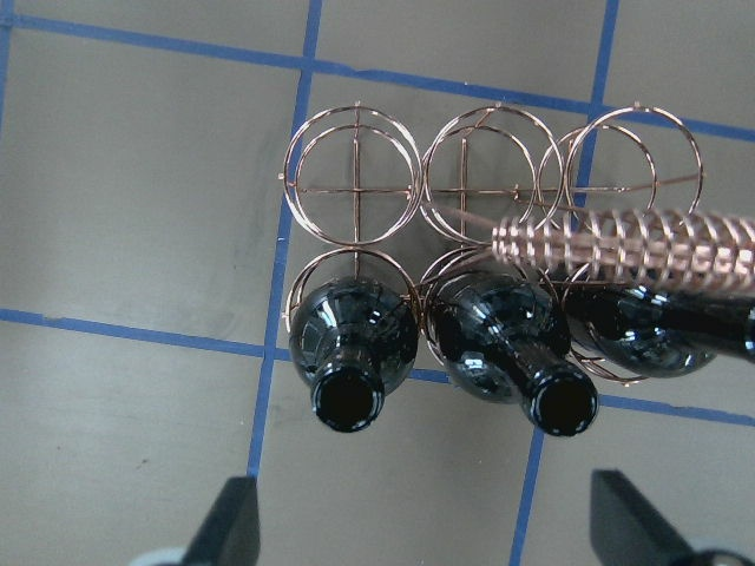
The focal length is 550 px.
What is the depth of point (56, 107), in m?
0.438
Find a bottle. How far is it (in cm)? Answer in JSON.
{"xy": [355, 370], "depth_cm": 20.2}
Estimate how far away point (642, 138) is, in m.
0.446
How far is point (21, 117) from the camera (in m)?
0.438
